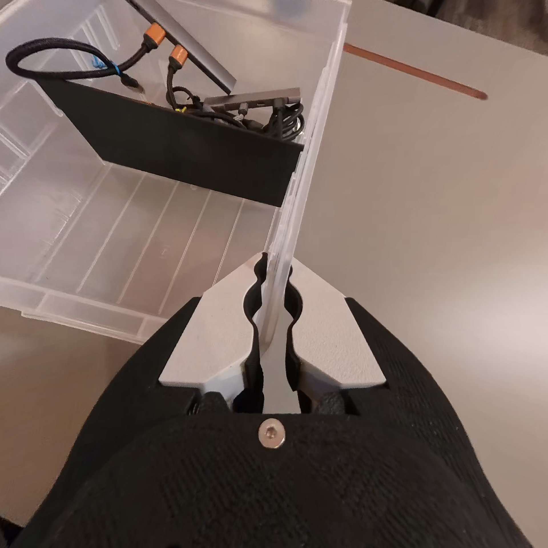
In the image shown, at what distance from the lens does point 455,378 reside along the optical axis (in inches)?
7.67

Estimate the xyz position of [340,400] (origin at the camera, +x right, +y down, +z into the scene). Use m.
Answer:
(0.017, 0.033, 0.060)

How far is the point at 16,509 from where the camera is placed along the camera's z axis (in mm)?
143

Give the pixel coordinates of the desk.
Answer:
[430, 207]

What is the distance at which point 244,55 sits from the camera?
0.31 metres

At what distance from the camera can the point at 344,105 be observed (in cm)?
29.9

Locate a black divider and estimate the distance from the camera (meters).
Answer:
(192, 154), 0.187 meters

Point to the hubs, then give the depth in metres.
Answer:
[252,99], 0.199 metres

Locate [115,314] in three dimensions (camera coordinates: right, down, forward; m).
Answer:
(-0.099, 0.026, 0.143)

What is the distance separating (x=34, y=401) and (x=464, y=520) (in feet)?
0.79

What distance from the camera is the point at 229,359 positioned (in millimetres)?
70

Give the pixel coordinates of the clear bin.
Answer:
(154, 237)

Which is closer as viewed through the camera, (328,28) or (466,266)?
(466,266)

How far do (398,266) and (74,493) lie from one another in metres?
0.25

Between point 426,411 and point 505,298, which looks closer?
point 426,411

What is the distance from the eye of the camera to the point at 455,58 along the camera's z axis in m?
0.36

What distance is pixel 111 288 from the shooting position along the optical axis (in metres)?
0.19

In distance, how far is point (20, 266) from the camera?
19.2 centimetres

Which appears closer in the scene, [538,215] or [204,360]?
[204,360]

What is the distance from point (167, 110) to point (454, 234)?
28.8 centimetres

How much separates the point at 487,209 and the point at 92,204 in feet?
1.37
